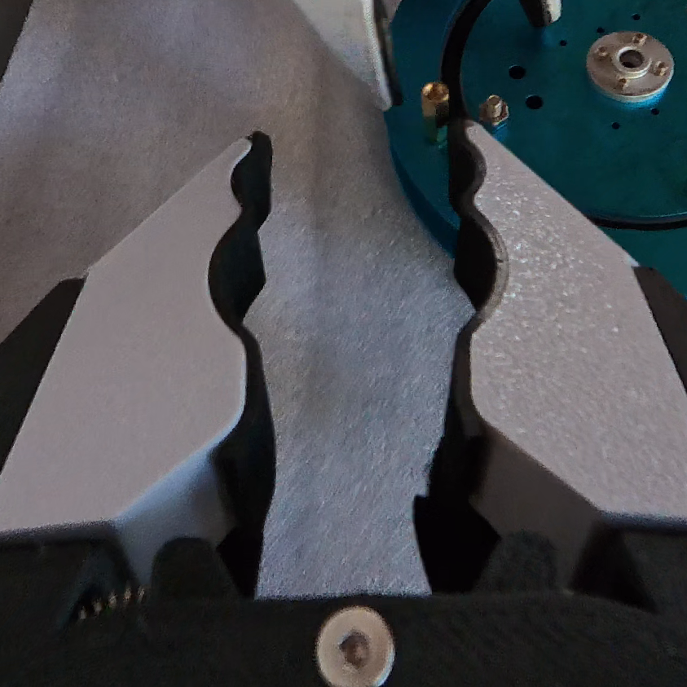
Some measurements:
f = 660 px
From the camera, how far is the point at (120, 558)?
~7.1 centimeters
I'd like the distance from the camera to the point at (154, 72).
~19.8 centimeters
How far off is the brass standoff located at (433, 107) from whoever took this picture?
~13.7 centimeters
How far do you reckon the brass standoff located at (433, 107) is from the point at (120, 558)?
~10.7 centimeters
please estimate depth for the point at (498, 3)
~15.8 centimeters
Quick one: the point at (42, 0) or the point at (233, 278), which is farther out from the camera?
the point at (42, 0)
